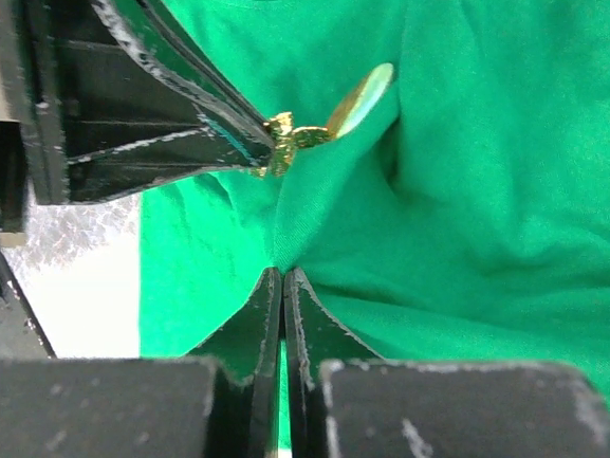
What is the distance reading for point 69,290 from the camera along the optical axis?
0.312 meters

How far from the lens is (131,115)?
14.2 centimetres

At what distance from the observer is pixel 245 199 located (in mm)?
246

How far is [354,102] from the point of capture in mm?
191

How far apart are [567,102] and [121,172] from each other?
17.4cm

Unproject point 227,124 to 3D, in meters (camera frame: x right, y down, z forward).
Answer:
(-0.027, -0.036, 0.158)

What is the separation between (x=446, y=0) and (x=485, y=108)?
0.156 feet

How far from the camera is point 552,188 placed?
0.184 meters

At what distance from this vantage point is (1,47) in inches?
3.47

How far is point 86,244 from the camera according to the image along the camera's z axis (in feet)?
1.005

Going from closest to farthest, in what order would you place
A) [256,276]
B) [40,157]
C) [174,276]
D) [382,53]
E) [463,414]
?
[463,414] → [40,157] → [382,53] → [256,276] → [174,276]

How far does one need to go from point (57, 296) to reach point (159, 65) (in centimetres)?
26.0

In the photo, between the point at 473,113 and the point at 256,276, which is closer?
the point at 473,113

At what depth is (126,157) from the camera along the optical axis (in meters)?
0.158

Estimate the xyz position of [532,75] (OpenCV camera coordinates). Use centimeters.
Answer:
(9.1, -6.2, 18.5)

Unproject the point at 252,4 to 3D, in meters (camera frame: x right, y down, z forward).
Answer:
(-0.029, -0.124, 0.251)

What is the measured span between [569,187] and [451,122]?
0.176 feet

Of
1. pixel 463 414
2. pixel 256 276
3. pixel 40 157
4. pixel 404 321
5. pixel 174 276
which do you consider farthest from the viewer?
pixel 174 276

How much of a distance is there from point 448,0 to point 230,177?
133 millimetres

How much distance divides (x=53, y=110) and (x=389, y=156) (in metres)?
0.127

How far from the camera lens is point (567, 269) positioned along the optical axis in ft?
0.597

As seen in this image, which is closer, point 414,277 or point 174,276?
point 414,277

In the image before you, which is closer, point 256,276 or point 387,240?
point 387,240
